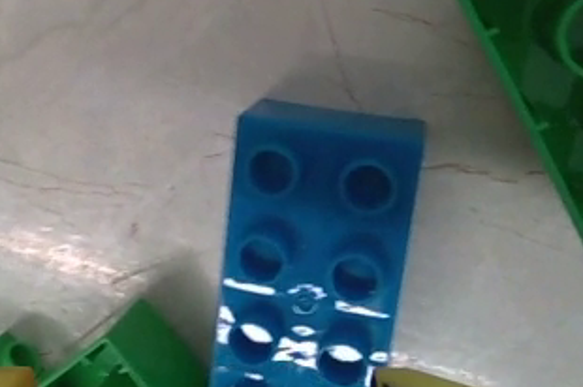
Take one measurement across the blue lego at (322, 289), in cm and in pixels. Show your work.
Physical size ~ 3.0 cm
Edge pixels: (222, 275), (397, 300)
Size in the image = sqrt((397 - 222)**2 + (300 - 275)**2) = 177 px
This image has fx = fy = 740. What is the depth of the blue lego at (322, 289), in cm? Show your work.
Distance = focal length * physical size / size in the image = 740 * 3.0 / 177 = 12.5 cm
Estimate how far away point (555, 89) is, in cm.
12.1
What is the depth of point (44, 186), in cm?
16.5
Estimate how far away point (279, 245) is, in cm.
12.7
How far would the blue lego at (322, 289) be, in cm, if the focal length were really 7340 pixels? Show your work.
Distance = focal length * physical size / size in the image = 7340 * 3.0 / 177 = 124.4 cm
